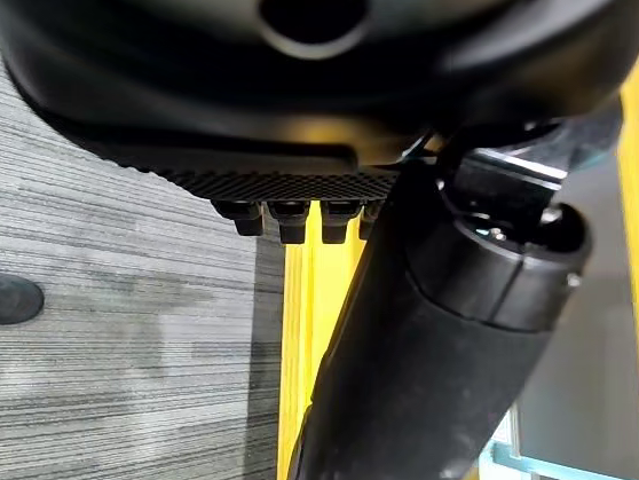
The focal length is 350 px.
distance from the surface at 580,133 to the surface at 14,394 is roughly 64.6 cm
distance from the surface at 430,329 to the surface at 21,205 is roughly 61.9 cm
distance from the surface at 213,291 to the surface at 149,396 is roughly 19.4 cm
